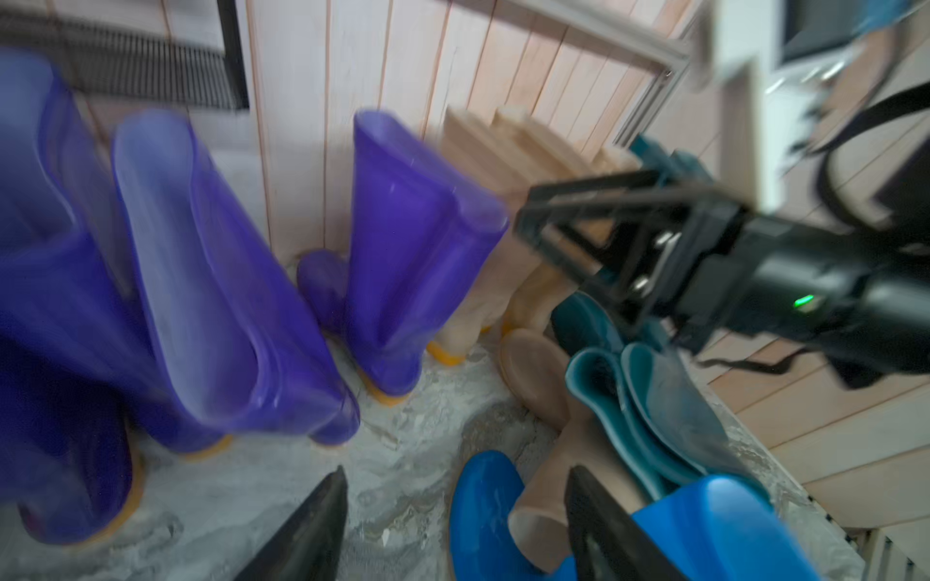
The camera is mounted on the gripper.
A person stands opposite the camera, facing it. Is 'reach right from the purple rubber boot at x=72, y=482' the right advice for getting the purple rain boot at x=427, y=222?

no

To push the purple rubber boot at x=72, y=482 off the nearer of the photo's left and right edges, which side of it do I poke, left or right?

right

